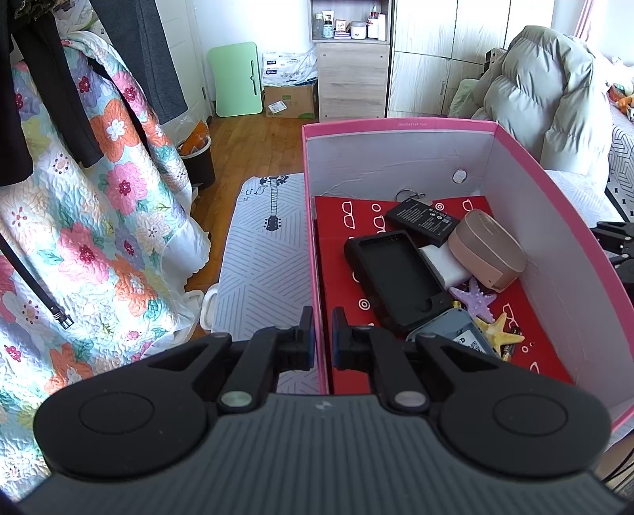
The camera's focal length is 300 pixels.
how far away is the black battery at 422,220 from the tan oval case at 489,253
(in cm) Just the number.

7.2

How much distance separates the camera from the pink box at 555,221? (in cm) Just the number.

18.5

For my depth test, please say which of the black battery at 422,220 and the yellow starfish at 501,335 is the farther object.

black battery

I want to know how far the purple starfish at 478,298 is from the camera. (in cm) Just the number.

21.9

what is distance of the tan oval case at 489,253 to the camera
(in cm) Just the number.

20.8

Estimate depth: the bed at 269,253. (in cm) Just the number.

27.9

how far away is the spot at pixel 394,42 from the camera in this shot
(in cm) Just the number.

142.6

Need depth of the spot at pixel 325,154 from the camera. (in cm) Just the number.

26.8

